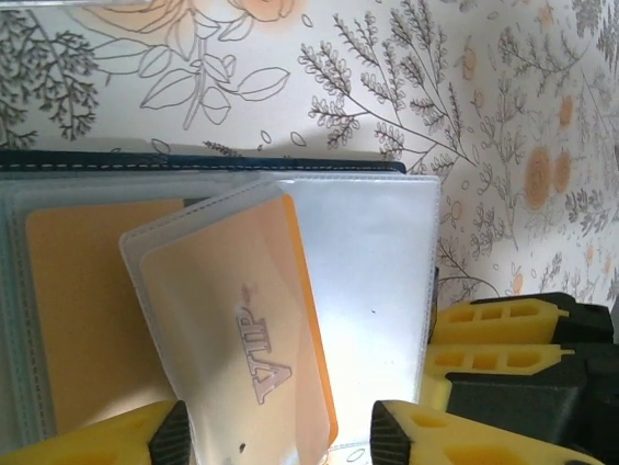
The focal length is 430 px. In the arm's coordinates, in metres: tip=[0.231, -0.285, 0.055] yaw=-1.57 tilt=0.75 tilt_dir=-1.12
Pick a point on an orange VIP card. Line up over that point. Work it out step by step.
Orange VIP card: pixel (228, 291)
Where the gripper would land: (230, 391)
Offset right in the picture ~ 0.001 m
Offset up in the picture ~ 0.026 m
Picture right, in the arm's axes = (cos(yaw), sin(yaw)) = (cos(-1.57), sin(-1.57)) = (0.001, -1.000)
Picture up, in the arm's axes = (-sin(yaw), cos(yaw)) = (1.000, 0.001)
Move = offset right * picture right + offset up * picture up = 0.001 * (0.001, -1.000) + 0.026 * (1.000, 0.001) = (0.026, -0.001) m
Target = tip + move = (0.231, -0.285) + (0.026, -0.001) = (0.257, -0.286) m
Distance to move = sqrt(0.026**2 + (-0.001)**2) = 0.026 m
Lined up before the move (within 0.02 m)? 0.026 >= 0.02, so no
